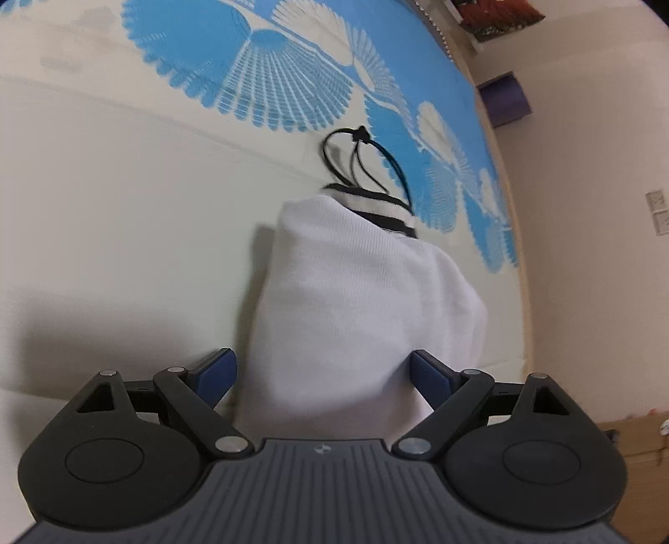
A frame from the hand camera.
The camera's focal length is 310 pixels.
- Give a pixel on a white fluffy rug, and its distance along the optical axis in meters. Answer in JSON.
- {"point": null, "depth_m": null}
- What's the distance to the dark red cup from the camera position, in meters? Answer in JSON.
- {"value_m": null}
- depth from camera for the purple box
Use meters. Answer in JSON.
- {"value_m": 1.004}
